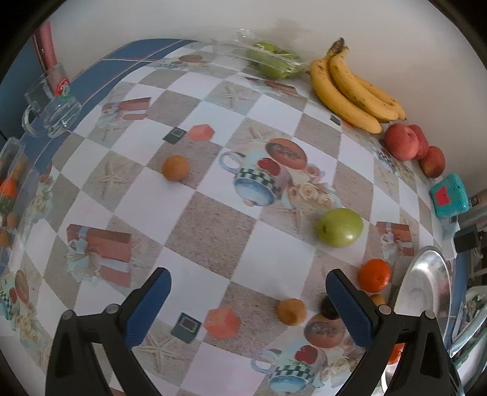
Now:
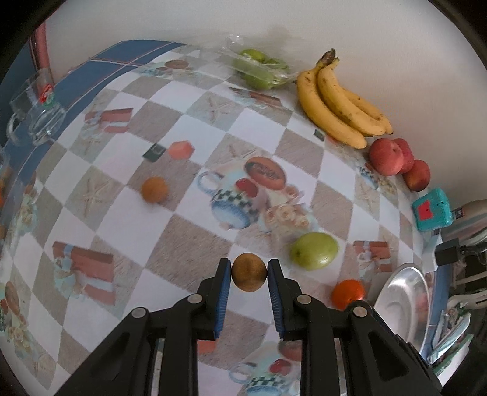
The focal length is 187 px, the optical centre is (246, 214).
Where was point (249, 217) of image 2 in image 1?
[272, 195]
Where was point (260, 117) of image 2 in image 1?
[277, 103]
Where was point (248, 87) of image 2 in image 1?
[263, 76]
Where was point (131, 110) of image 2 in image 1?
[149, 99]
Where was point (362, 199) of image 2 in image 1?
[381, 182]
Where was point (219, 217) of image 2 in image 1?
[242, 194]
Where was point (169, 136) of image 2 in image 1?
[189, 120]
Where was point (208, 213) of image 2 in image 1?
[231, 190]
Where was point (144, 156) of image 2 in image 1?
[164, 139]
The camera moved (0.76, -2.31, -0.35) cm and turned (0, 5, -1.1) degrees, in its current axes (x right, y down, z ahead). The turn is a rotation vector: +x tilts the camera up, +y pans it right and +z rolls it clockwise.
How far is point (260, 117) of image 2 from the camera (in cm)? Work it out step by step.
Match in image 1: (277, 103)
Lens distortion: too large to triangulate
Depth ≈ 24.7 cm
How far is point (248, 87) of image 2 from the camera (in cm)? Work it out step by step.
Match in image 1: (263, 76)
Lens distortion: too large to triangulate
Depth ≈ 27.8 cm
